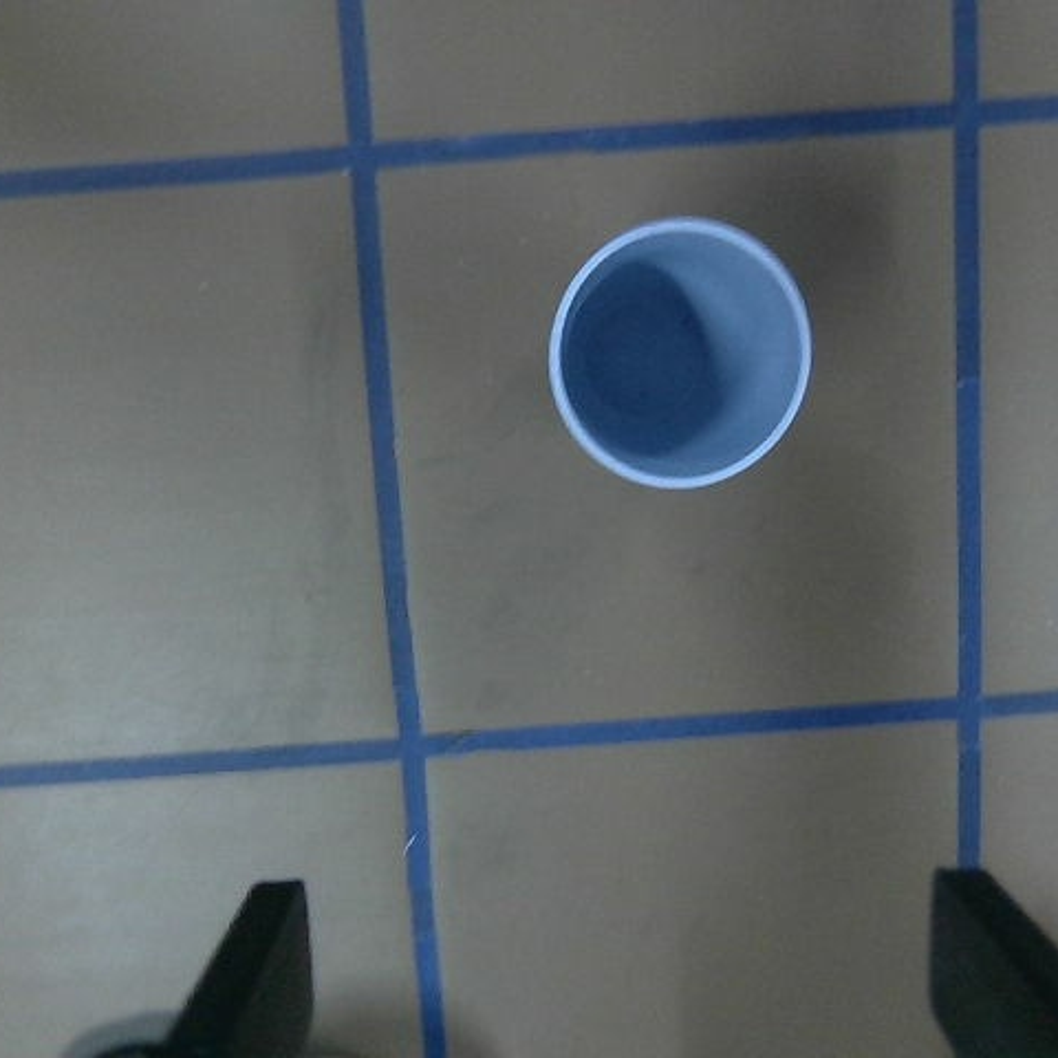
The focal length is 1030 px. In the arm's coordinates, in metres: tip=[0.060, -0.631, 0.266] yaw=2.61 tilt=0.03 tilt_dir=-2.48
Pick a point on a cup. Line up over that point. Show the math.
Cup: at (682, 340)
Where the gripper would land: (562, 617)
Error right in the image ≈ 0.049 m
Error up in the image ≈ 0.110 m
Image right, in the arm's axes = (cos(yaw), sin(yaw)) = (cos(2.61), sin(2.61)) = (-0.862, 0.507)
Image up, in the arm's axes = (-sin(yaw), cos(yaw)) = (-0.507, -0.862)
Move = error right × image right + error up × image up = 0.049 × (-0.862, 0.507) + 0.110 × (-0.507, -0.862) = (-0.098, -0.070) m
Goal = tip + move = (0.060, -0.631) + (-0.098, -0.070) = (-0.038, -0.701) m
Distance to move = √((-0.098)² + (-0.070)²) = 0.120 m
Already lined up (within 0.02 m)? 0.120 ≥ 0.02, so no
